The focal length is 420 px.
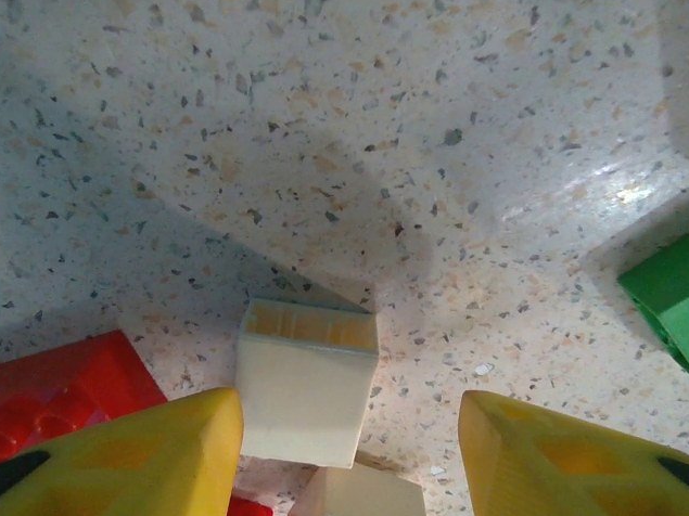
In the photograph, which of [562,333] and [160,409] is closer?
[160,409]

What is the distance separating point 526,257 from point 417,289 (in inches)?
1.05

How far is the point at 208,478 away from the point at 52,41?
0.286 feet

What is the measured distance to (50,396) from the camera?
0.309 feet

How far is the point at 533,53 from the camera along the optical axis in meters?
0.08

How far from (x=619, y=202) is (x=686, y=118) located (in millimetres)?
20

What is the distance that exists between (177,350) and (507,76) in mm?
102

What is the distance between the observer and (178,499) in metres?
0.06

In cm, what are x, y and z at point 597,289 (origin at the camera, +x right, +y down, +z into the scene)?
(6.1, 0.8, 10.2)

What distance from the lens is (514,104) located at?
8.4 centimetres

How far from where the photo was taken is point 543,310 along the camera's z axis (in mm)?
105

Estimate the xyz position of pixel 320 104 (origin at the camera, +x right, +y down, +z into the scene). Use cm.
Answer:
(-0.5, -3.1, 8.5)

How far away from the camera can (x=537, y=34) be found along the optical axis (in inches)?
3.08

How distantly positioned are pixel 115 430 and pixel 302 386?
0.04 m

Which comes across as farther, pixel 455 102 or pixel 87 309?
pixel 87 309

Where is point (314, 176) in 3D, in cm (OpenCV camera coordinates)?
(-0.7, -1.8, 9.1)

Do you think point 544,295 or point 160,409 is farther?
point 544,295

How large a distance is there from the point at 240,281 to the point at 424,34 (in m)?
0.07

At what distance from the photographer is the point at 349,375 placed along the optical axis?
0.316ft

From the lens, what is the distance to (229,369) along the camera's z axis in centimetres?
11.5

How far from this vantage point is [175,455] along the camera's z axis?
6.3cm
